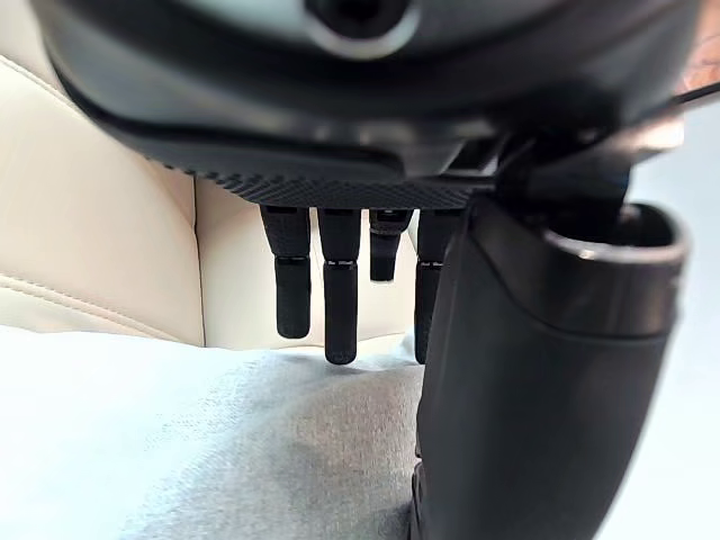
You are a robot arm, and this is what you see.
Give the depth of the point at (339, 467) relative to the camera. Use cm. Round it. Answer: 10cm or so.
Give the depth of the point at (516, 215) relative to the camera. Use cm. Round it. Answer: 5cm or so.
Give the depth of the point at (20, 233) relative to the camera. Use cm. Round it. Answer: 24cm or so.
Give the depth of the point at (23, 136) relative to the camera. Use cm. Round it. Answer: 26cm or so.
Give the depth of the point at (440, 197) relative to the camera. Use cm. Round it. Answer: 7cm or so.
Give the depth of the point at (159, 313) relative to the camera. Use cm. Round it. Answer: 34cm or so.
